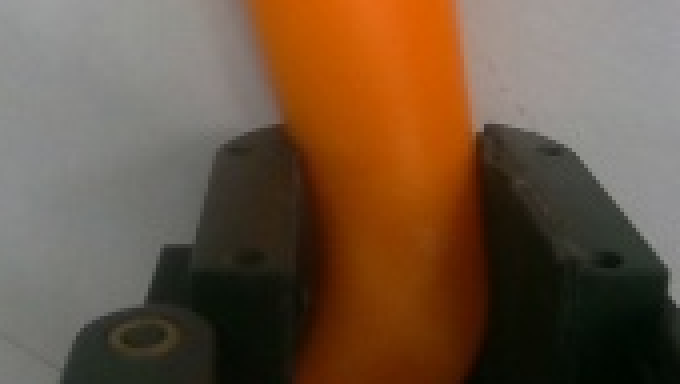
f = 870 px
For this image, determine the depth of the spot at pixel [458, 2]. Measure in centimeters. 11
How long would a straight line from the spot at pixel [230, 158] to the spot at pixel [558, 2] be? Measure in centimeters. 5
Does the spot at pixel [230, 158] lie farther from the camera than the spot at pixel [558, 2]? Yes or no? No
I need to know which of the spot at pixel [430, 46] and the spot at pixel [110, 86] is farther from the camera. spot at pixel [110, 86]
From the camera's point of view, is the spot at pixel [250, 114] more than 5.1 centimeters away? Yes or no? Yes
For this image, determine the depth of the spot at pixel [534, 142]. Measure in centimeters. 10
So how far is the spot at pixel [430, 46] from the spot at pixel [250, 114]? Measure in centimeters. 3
